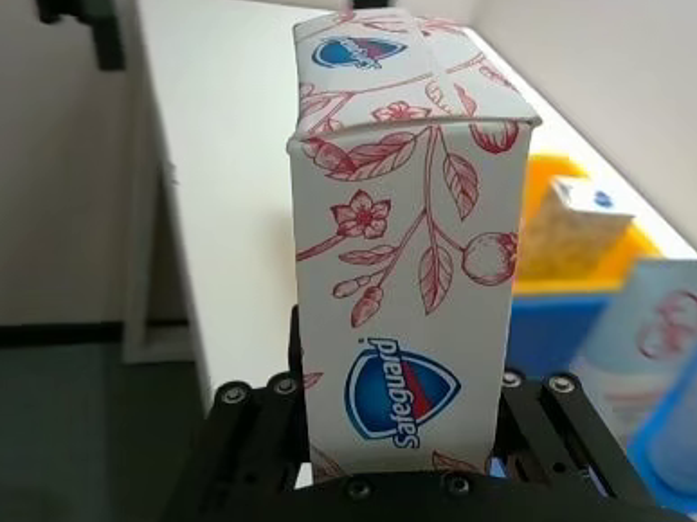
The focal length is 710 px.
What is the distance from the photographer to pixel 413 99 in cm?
11.0

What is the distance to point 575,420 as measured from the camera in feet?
0.474

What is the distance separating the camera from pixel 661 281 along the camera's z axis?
32.4cm

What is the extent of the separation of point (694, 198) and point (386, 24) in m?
0.666

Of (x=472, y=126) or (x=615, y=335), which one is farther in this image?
(x=615, y=335)

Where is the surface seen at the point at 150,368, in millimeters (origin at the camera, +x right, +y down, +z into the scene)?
(-349, 189, 1265)

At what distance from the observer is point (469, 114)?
105mm

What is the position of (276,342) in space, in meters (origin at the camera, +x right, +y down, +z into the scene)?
(-0.049, 0.056, 0.490)

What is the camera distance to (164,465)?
44.46 inches

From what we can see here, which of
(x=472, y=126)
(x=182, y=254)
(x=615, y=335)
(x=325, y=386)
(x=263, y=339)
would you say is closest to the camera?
(x=472, y=126)

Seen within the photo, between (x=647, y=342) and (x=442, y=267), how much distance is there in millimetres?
263

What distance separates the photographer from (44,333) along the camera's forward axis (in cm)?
126.4

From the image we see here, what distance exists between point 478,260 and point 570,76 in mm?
836

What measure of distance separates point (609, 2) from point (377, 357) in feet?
2.635

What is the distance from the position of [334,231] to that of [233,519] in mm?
50

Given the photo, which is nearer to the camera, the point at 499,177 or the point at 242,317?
the point at 499,177

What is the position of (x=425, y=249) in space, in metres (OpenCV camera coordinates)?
(0.013, -0.002, 0.115)

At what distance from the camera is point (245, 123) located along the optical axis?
0.703 meters

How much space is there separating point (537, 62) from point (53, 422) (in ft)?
3.032

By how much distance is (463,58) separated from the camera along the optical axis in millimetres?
125

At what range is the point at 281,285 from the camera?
538mm

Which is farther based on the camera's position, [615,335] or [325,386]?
[615,335]

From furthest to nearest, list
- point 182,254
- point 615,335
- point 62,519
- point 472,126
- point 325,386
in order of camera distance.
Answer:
point 62,519 > point 182,254 > point 615,335 > point 325,386 > point 472,126
